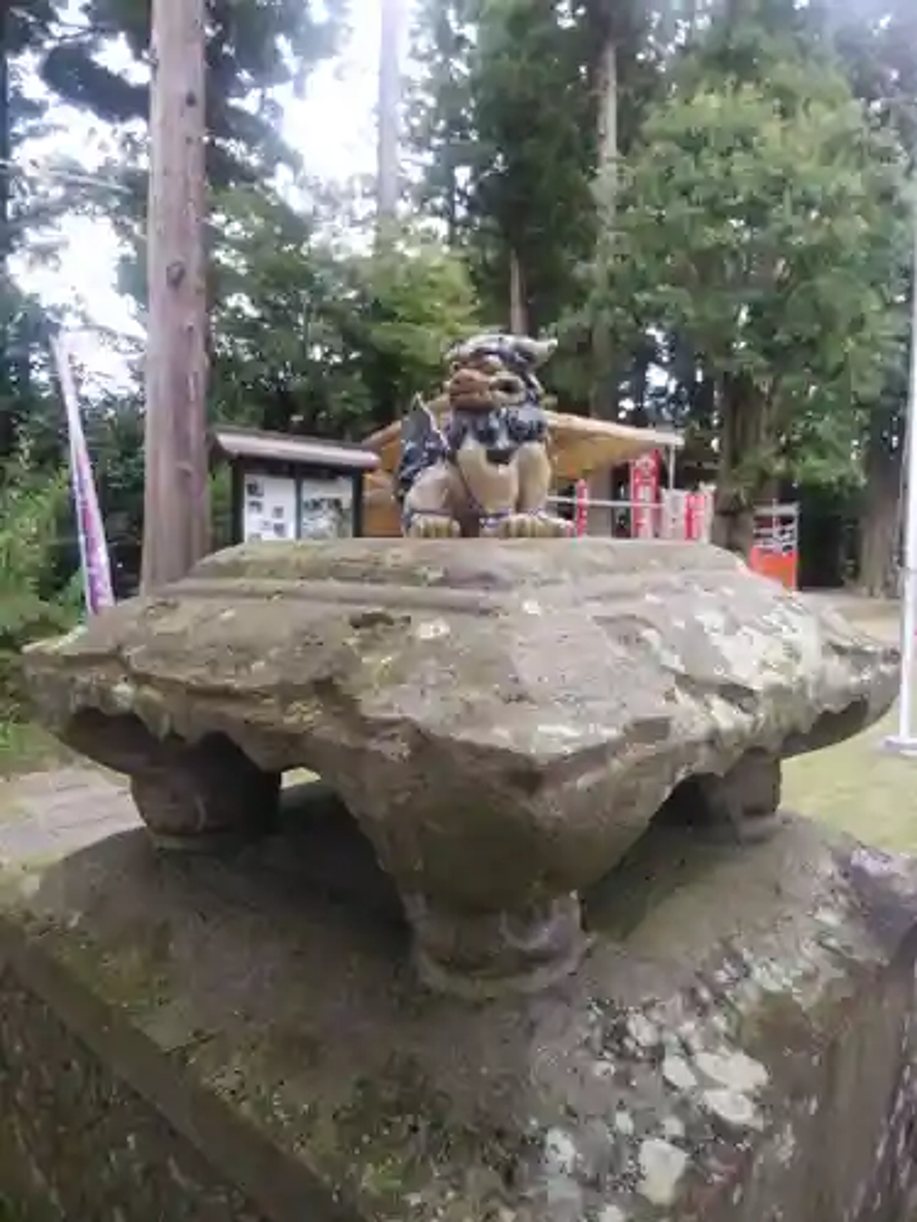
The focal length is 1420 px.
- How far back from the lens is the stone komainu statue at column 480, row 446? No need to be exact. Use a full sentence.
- The stone komainu statue at column 480, row 446 lies at roughly 6 feet from the camera.
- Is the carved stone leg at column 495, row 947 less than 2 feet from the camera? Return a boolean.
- false
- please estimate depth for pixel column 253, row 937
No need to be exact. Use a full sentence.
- The camera depth at pixel column 253, row 937 is 5 feet.
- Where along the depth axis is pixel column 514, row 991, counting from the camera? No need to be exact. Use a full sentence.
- Relative to the camera, pixel column 514, row 991 sits at a depth of 5 feet.
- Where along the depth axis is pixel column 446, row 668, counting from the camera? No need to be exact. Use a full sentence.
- In camera coordinates, pixel column 446, row 668 has a depth of 4 feet.
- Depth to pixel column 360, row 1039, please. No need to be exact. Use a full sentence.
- Measured from the camera, pixel column 360, row 1039 is 5 feet away.
